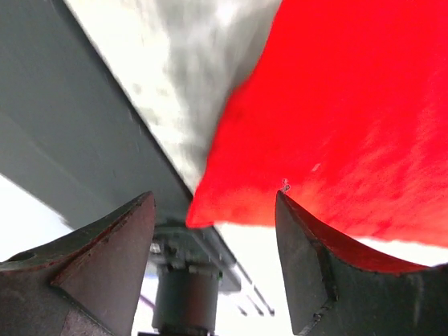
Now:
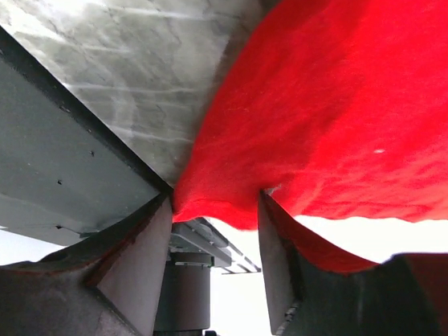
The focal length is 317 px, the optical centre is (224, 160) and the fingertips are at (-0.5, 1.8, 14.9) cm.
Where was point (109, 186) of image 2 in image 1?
[145, 178]
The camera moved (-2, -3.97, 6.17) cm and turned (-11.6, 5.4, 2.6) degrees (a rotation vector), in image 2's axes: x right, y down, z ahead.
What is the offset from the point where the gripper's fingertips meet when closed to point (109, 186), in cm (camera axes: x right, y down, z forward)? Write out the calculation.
In image 1: (145, 178)
Lens distortion: small
Corrected for the turn = (145, 178) rotated by (11.6, -5.4, -2.6) degrees = (111, 117)
Disparity in y = 117 - 186 = -69 px
Pixels from centre = 117 - 160 = -43 px
Depth = (focal length * move down - pixels from centre * move ahead) / disparity = (317 * (-3.97) - (-43) * 6.17) / (-69) = (-1258.49 - (-265.31)) / (-69) = -993.18 / (-69) = 14.4 cm
Right of the camera = (x - centre x) * depth / focal length = (109 - 224) * 14.4 / 317 = -5.2 cm
Down from the camera = (y - centre y) * depth / focal length = (186 - 160) * 14.4 / 317 = 1.2 cm
Offset = (right, down, depth) - fingertips = (-5.2, 1.2, 14.4) - (-0.5, 1.8, 14.9) = (-4.7, -0.6, -0.5) cm
Is that point where the fingertips would close? maybe
